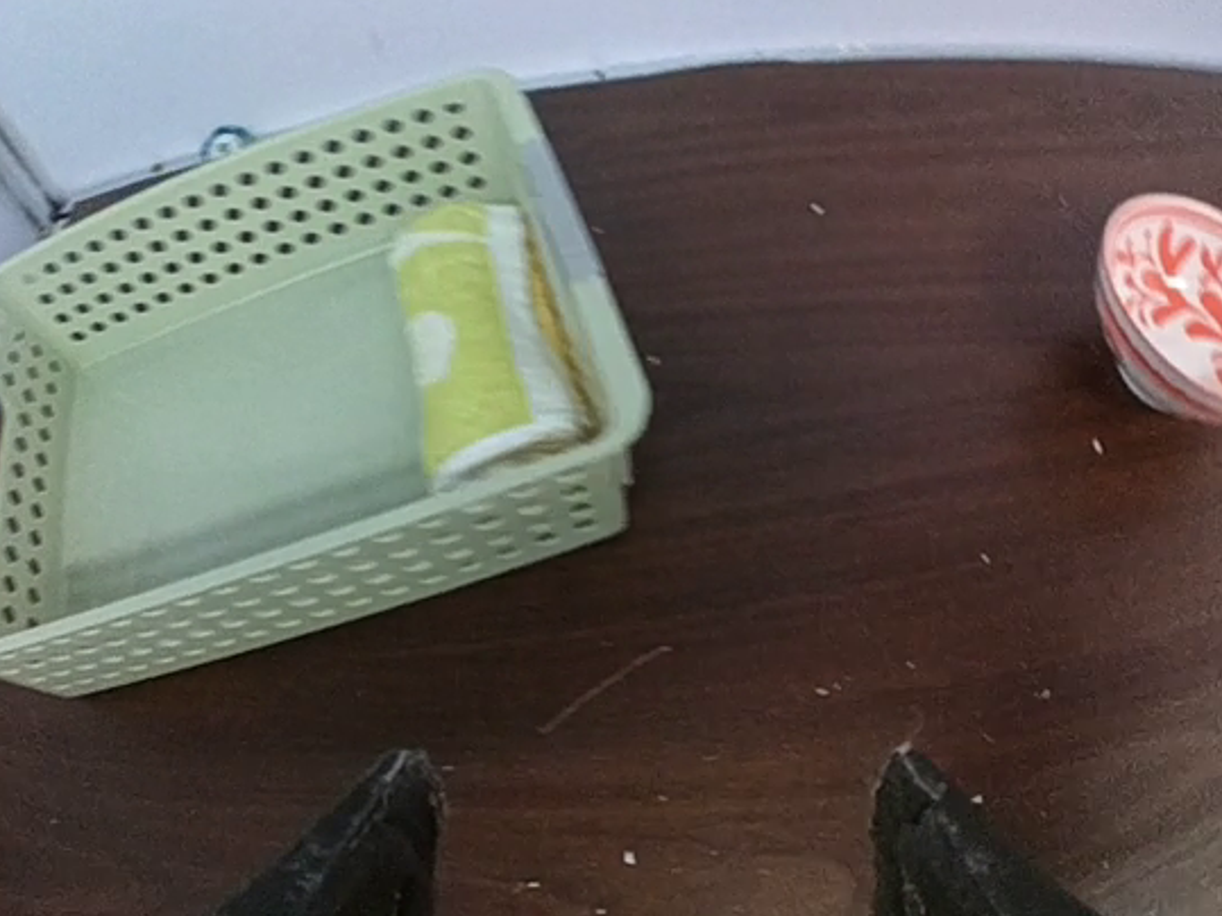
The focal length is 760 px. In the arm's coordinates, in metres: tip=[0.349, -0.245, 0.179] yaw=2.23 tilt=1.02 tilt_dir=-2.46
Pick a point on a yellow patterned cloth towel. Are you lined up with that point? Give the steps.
Yellow patterned cloth towel: pixel (484, 332)
Where the gripper would land if it went straight down: (669, 831)
Gap right in the image: about -0.065 m
Gap up in the image: about 0.166 m
Image right, in the arm's axes = (cos(yaw), sin(yaw)) = (cos(2.23), sin(2.23)) = (-0.612, 0.790)
Image up, in the arm's axes = (-sin(yaw), cos(yaw)) = (-0.790, -0.612)
Move = gap right * image right + gap up * image up = -0.065 * (-0.612, 0.790) + 0.166 * (-0.790, -0.612) = (-0.091, -0.153) m
Goal = tip + move = (0.349, -0.245) + (-0.091, -0.153) = (0.258, -0.398) m
Length of the move = sqrt((-0.091)^2 + (-0.153)^2) = 0.178 m
Lined up (within 0.02 m)? 0.178 >= 0.02, so no
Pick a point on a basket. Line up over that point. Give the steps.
Basket: pixel (193, 361)
Where the gripper would land if it went straight down: (669, 831)
Gap right in the image: about -0.242 m
Gap up in the image: about 0.202 m
Image right, in the arm's axes = (cos(yaw), sin(yaw)) = (cos(2.23), sin(2.23)) = (-0.612, 0.790)
Image up, in the arm's axes = (-sin(yaw), cos(yaw)) = (-0.790, -0.612)
Move = gap right * image right + gap up * image up = -0.242 * (-0.612, 0.790) + 0.202 * (-0.790, -0.612) = (-0.011, -0.315) m
Goal = tip + move = (0.349, -0.245) + (-0.011, -0.315) = (0.338, -0.560) m
Length of the move = sqrt((-0.011)^2 + (-0.315)^2) = 0.315 m
Lined up before moving (within 0.02 m)? 0.315 >= 0.02, so no
